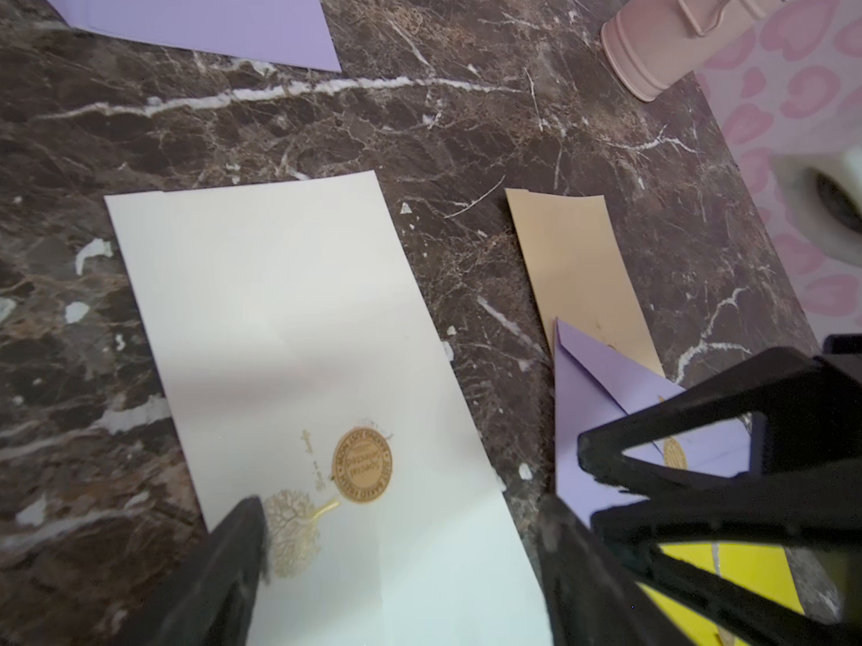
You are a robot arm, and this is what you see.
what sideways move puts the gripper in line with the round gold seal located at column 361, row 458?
Roughly 15 mm to the left for the round gold seal located at column 361, row 458.
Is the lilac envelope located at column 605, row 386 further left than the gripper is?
no
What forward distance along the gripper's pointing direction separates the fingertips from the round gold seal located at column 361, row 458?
44 mm in the pointing direction.
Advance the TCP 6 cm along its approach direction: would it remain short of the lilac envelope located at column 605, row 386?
yes
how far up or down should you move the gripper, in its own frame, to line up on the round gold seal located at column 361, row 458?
For the arm to point straight at the round gold seal located at column 361, row 458, its up/down shift in the gripper frame is 30 mm down.
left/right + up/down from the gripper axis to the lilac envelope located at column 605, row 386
Aligning the claw with the lilac envelope located at column 605, row 386 in gripper coordinates takes 118 mm to the right and 57 mm down.
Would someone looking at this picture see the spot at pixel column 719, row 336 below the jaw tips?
No.
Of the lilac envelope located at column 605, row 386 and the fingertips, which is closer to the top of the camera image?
The lilac envelope located at column 605, row 386 is nearer the top of the camera image than the fingertips.
